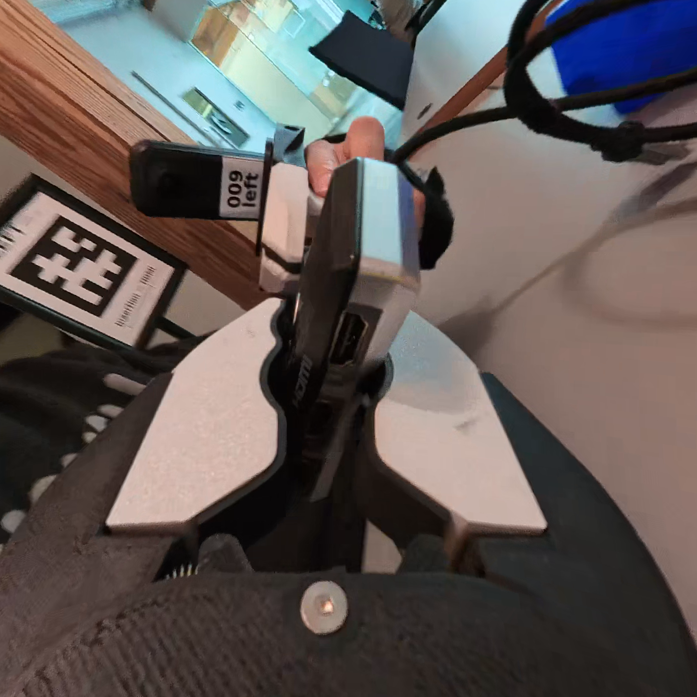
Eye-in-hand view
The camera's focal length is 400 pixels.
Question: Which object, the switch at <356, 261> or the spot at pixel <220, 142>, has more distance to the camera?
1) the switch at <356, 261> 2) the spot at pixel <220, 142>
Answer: 2)

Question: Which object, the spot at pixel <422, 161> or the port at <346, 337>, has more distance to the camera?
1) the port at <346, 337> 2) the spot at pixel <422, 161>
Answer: 2)

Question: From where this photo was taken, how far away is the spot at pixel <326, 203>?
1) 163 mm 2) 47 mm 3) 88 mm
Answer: 3)

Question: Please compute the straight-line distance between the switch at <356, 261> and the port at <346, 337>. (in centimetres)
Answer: 1.8 cm

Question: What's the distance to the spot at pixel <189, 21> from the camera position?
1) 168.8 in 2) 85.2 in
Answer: 1)

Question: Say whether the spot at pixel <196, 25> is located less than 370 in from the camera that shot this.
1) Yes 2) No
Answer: 1)

